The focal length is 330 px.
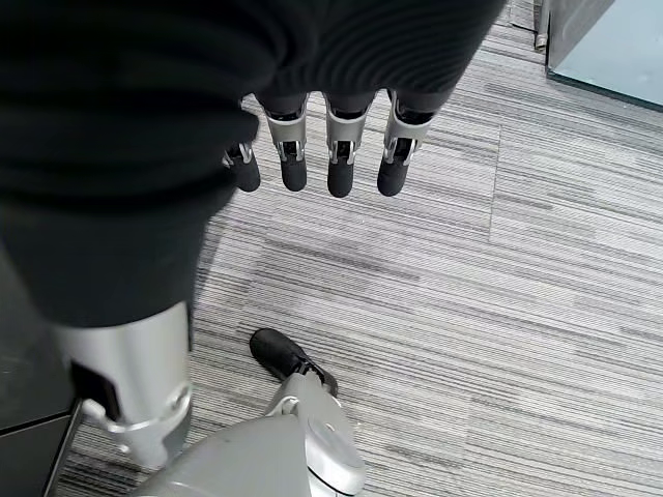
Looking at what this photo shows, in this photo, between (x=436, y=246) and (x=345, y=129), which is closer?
(x=345, y=129)

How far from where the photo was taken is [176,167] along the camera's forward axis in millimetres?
60

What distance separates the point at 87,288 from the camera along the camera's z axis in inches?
2.42

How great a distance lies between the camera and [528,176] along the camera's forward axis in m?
0.716

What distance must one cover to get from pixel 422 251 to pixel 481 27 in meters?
0.626

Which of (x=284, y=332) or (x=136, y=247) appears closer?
(x=136, y=247)

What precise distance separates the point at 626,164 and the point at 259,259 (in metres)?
0.833

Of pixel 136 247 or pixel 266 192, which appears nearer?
pixel 136 247

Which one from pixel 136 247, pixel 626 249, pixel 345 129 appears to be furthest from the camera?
pixel 626 249

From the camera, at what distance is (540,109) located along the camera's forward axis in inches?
30.02

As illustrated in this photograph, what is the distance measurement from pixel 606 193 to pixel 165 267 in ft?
3.046

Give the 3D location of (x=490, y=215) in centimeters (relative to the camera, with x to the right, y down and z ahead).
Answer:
(36.4, -10.0, 69.0)

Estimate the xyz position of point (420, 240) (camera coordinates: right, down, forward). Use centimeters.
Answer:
(21.2, -4.7, 67.3)

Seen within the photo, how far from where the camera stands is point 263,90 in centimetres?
7.8

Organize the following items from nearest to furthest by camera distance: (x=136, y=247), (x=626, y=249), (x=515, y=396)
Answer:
(x=136, y=247) < (x=515, y=396) < (x=626, y=249)

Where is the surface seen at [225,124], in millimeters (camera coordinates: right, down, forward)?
(-18, -27, 63)

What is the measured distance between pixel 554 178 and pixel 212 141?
860mm

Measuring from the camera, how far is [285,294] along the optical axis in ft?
2.089

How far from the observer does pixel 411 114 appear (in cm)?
11.0

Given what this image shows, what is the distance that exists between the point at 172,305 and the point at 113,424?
0.034 meters

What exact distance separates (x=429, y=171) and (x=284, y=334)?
46.6 cm

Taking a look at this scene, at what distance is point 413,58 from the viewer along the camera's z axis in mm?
74

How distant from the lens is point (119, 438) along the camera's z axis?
8.4 centimetres
